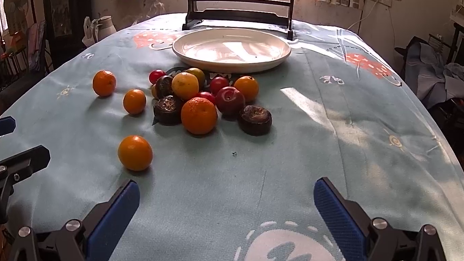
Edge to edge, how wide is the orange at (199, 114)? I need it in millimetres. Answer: Around 43mm, I'd say.
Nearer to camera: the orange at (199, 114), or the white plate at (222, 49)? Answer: Looks like the orange.
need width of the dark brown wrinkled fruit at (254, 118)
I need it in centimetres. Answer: Around 4.2cm, I'd say.
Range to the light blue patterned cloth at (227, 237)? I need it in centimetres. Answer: 14.5cm or so.
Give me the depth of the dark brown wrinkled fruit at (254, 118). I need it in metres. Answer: Looks like 0.250m.
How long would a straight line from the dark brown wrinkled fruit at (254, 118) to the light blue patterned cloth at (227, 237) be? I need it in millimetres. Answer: It's about 144mm.
